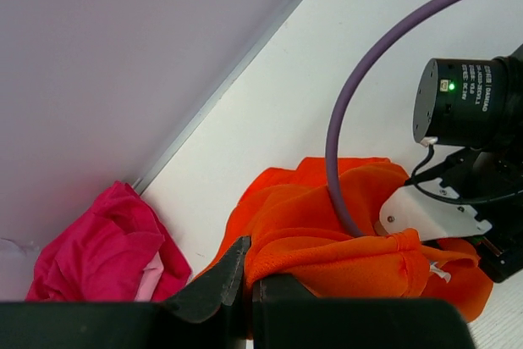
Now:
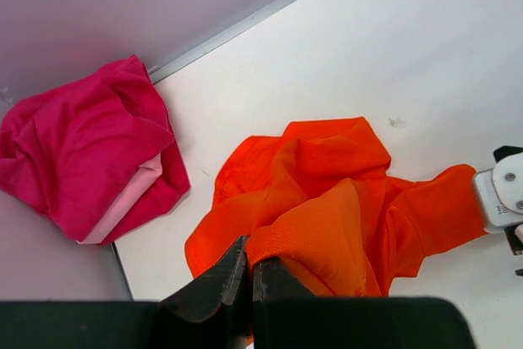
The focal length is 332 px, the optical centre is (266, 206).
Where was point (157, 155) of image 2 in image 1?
[155, 255]
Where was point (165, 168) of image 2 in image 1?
[166, 262]
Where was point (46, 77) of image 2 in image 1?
[58, 221]
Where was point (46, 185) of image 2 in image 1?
hidden
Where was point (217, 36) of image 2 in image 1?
[177, 138]
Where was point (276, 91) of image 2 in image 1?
[234, 169]
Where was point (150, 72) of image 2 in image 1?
[134, 186]
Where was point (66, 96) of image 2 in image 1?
[73, 235]
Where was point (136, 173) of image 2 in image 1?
[143, 276]
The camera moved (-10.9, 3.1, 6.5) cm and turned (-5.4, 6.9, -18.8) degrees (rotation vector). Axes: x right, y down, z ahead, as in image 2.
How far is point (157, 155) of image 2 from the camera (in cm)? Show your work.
In image 1: (155, 255)
Lens distortion: small
Corrected for the turn = (155, 255) rotated by (5.4, -6.9, 18.8) degrees = (104, 179)
Disparity in x = 104 − 157 = -53 px
Pixels from centre = 104 − 266 = -162 px
Depth = (focal length × move right − pixels from centre × move ahead) ÷ disparity = (332 × (-10.9) − (-162) × 6.5) ÷ (-53) = (-3618.8 − (-1053)) ÷ (-53) = -2565.8 ÷ (-53) = 48.4 cm
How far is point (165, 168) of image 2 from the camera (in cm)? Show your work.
In image 1: (166, 262)
Lens distortion: small
Corrected for the turn = (166, 262) rotated by (5.4, -6.9, 18.8) degrees = (114, 189)
Disparity in x = 114 − 165 = -51 px
Pixels from centre = 114 − 266 = -152 px
Depth = (focal length × move right − pixels from centre × move ahead) ÷ disparity = (332 × (-10.9) − (-152) × 6.5) ÷ (-51) = (-3618.8 − (-988)) ÷ (-51) = -2630.8 ÷ (-51) = 51.6 cm
